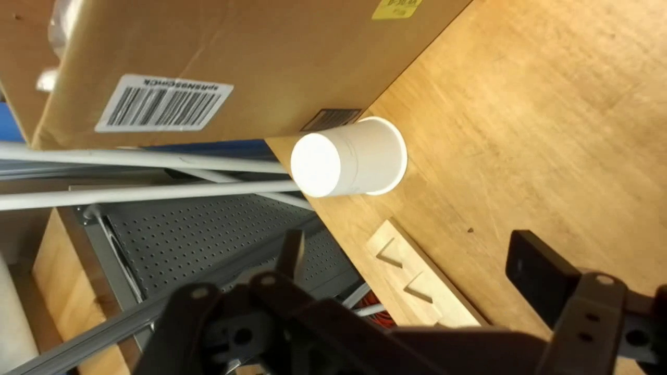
Across, is the upturned white cup at [354, 157] bigger than 10 centimetres? (Y/N) N.
From this vantage point, how far off is the upturned white cup at [354, 157]? In centimeters, please. 35.9
How far is the notched wooden strip at [424, 278] from where the picture was taken? In centimeters, please. 41.7
